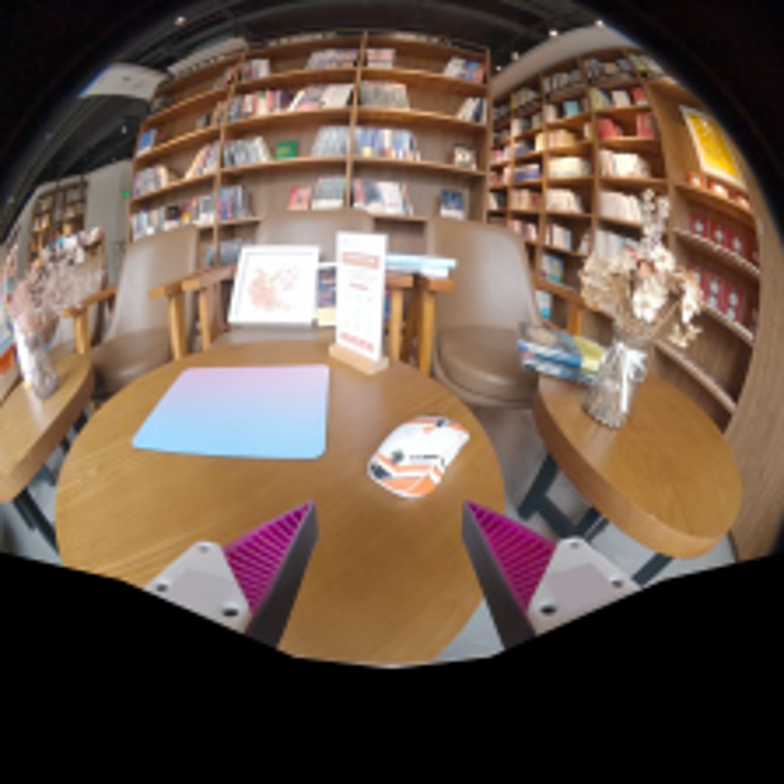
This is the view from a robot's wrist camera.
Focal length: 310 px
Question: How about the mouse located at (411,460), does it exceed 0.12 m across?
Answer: nope

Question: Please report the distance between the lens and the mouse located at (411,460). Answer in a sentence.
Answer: The range from the camera to the mouse located at (411,460) is 0.275 m.

